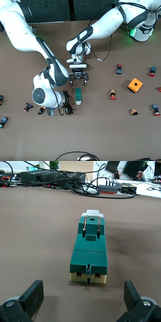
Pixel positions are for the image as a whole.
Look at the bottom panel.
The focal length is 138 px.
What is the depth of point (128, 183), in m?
0.77
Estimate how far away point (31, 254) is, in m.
0.21
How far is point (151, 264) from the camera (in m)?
0.21
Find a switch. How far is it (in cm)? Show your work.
Pixel: (89, 249)
Edge pixels: (74, 247), (106, 247)
Span in the image = 106 - 74 = 32 px
Physical span ≈ 4.2 cm
Distance from the camera = focal length * physical span / span in the image = 138 * 4.2 / 32 = 18.1 cm
